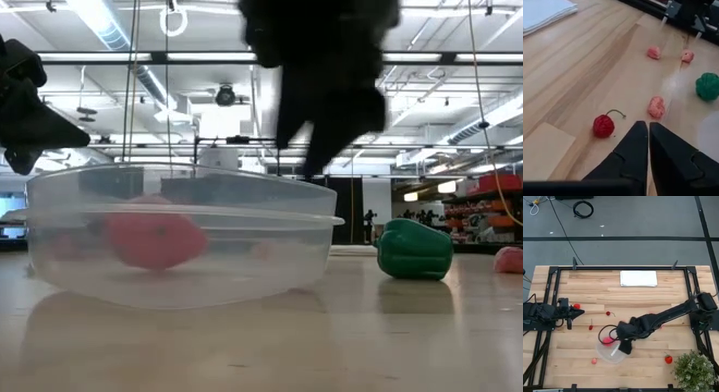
The depth of the green pepper at (709, 86) is forty-one centimetres.
Measured from the camera, pixel (709, 113) sits behind pixel (567, 79) by five centimetres.
The red cherry at (603, 126) sits twenty-eight centimetres from the camera.
Relative to the camera, pixel (583, 136) sits at a depth of twenty-eight centimetres.
The distance between the lens and pixel (524, 158) is twenty-three centimetres.
The camera sees pixel (659, 93) at a depth of forty centimetres.
